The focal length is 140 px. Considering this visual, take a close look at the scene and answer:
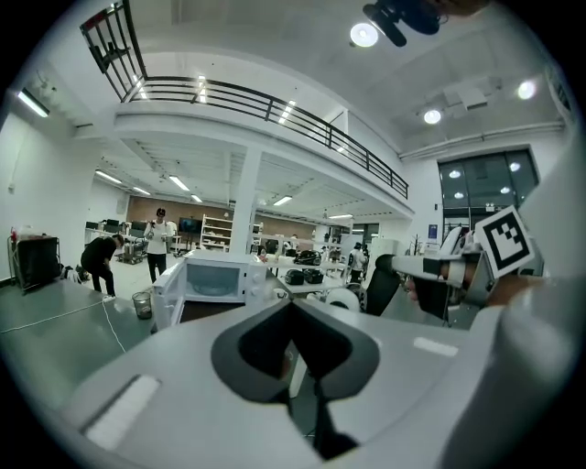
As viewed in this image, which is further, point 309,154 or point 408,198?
point 408,198

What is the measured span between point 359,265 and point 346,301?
358.6cm

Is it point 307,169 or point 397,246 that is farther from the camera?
point 397,246

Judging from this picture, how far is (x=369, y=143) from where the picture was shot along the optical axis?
3.160 metres

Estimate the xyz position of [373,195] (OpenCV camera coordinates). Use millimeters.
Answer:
(1749, -820, 2656)

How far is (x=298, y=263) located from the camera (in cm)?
219.3

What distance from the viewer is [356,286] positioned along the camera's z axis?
1142mm

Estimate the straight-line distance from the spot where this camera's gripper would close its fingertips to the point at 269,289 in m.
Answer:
0.964

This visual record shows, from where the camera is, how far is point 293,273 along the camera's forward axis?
7.574ft

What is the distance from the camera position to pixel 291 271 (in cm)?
234.9

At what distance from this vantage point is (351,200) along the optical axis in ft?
12.610

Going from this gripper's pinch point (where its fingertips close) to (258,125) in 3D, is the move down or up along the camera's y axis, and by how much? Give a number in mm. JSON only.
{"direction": "up", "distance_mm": 1493}

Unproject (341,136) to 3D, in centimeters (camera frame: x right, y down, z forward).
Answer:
(110.3, -217.1, 259.8)

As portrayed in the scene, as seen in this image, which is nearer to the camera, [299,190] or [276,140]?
[276,140]

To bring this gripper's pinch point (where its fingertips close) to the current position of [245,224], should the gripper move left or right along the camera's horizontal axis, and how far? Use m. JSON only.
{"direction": "left", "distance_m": 0.570}

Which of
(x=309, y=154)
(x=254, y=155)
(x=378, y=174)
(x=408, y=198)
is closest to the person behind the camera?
(x=254, y=155)

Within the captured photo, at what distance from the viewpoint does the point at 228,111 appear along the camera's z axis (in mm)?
1364

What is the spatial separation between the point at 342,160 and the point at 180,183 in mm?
3702

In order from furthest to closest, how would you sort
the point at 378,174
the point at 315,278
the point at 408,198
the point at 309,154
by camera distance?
the point at 408,198
the point at 378,174
the point at 315,278
the point at 309,154

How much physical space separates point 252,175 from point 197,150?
1500mm

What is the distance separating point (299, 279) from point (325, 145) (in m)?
2.529

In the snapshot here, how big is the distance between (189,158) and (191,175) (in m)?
1.073

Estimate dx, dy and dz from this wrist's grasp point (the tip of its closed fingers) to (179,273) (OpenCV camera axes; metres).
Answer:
(-0.484, 0.116, 0.378)

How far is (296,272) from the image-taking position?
2340mm

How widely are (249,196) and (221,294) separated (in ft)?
4.213

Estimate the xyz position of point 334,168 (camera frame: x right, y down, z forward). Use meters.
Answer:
(0.741, -1.125, 2.177)

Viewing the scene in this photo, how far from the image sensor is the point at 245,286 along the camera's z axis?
0.679 metres
